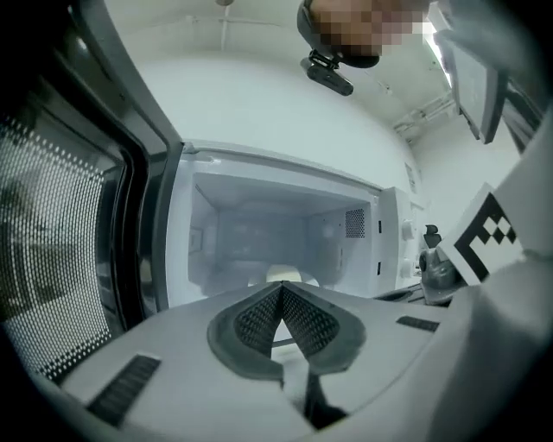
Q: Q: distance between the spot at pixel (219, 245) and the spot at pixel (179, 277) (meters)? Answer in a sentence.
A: The spot at pixel (179, 277) lies at a distance from the spot at pixel (219, 245) of about 0.257 m.
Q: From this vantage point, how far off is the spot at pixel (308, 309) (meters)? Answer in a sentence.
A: Relative to the camera, the spot at pixel (308, 309) sits at a depth of 0.069 m.
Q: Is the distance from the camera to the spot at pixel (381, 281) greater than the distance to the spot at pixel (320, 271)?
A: No
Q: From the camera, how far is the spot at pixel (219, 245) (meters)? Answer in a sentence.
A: In camera coordinates, the spot at pixel (219, 245) has a depth of 0.362 m.
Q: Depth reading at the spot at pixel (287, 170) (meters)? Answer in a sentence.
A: The range from the camera to the spot at pixel (287, 170) is 0.157 m.
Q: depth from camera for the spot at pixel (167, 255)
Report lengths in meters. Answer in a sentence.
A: Measured from the camera, the spot at pixel (167, 255) is 0.102 m away.
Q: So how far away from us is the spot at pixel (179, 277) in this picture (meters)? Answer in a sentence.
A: The depth of the spot at pixel (179, 277) is 0.114 m.
